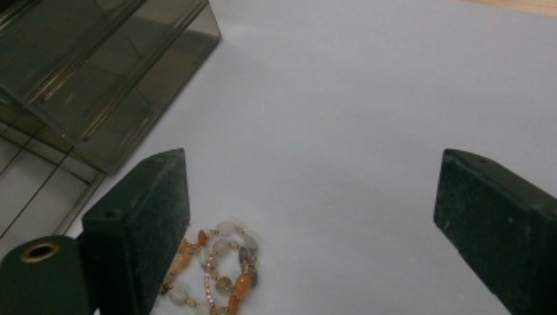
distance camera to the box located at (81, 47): 0.174 m
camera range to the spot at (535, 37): 0.218 m
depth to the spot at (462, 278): 0.154 m
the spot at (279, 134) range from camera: 0.214 m
